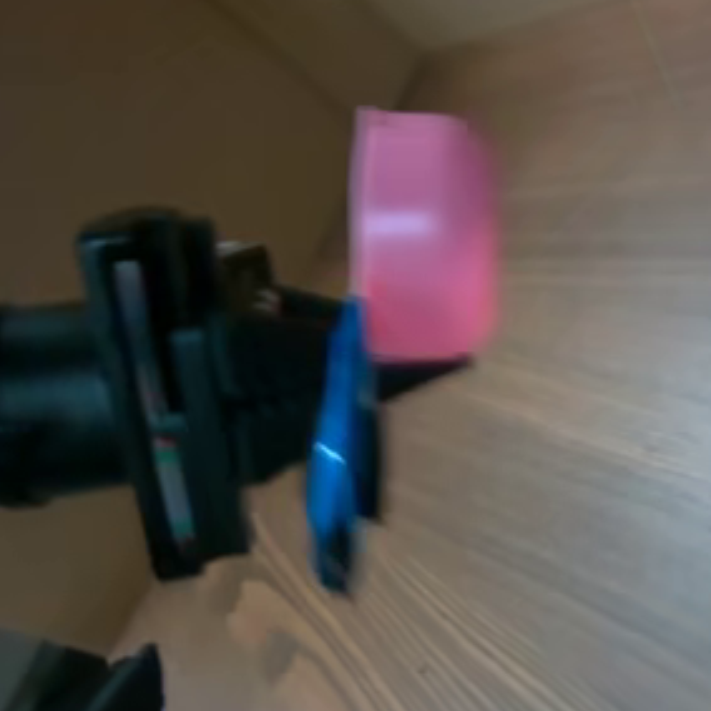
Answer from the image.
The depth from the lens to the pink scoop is 21.1 cm.
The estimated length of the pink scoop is 6.7 cm.
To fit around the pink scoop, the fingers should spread 3.9 cm.
